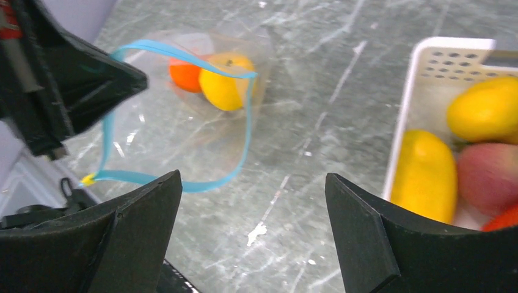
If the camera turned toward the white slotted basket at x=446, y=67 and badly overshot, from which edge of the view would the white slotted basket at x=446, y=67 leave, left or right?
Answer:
left
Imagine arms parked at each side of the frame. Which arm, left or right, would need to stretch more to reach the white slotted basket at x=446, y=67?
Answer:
left
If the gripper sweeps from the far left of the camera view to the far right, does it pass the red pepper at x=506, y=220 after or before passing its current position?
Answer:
after
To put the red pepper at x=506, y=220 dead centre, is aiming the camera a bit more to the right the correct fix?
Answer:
yes
